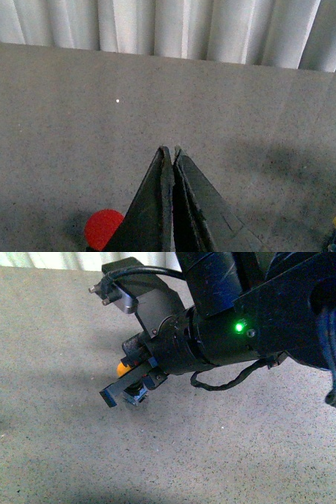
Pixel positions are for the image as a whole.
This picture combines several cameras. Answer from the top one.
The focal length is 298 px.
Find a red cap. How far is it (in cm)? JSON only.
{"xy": [103, 229], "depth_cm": 25.5}
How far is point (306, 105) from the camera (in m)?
0.561
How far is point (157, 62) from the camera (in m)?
0.711
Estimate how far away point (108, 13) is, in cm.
67.3
